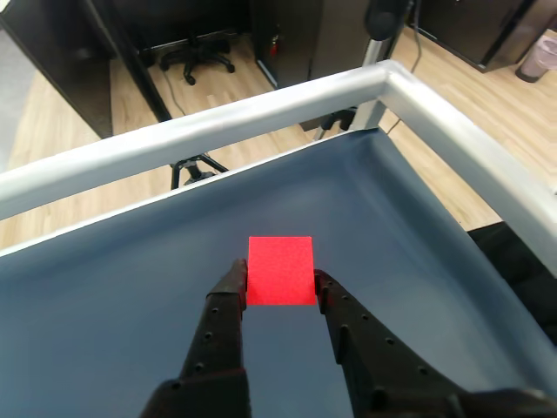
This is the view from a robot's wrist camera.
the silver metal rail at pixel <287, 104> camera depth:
22cm
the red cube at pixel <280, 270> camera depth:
12cm
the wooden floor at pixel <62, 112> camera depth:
141cm
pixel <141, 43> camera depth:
162cm
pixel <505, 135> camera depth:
139cm
